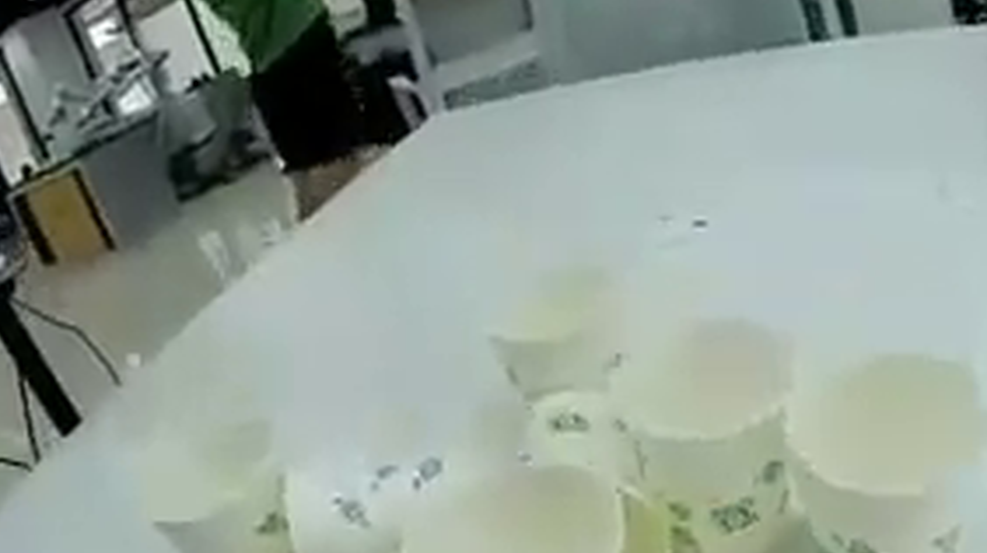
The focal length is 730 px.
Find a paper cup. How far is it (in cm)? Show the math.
Pixel: (554, 330)
Edges: (496, 343), (613, 321)
Apparent size = sqrt((613 - 496)**2 + (343 - 321)**2) = 119 px
Actual size ~ 5.4 cm
Depth = focal length * actual size / apparent size = 730 * 5.4 / 119 = 33.1 cm
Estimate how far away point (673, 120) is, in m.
0.791
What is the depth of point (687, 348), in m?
0.270
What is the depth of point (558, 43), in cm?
113.8
